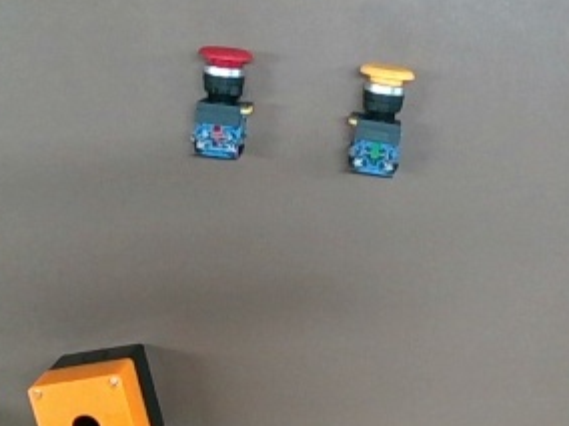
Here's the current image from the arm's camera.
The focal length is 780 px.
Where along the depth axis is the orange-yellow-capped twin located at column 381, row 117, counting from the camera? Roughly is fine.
The orange-yellow-capped twin located at column 381, row 117 sits about 55 centimetres away.
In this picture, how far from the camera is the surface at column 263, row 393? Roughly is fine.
63 centimetres from the camera.
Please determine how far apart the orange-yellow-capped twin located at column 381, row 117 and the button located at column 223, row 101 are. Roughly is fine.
It comes to 11 centimetres.
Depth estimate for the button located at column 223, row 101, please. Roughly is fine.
It's about 57 centimetres away.
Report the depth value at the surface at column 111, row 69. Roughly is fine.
About 59 centimetres from the camera.
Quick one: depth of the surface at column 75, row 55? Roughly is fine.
Roughly 59 centimetres from the viewpoint.
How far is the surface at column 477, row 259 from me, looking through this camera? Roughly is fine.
Looks like 59 centimetres.
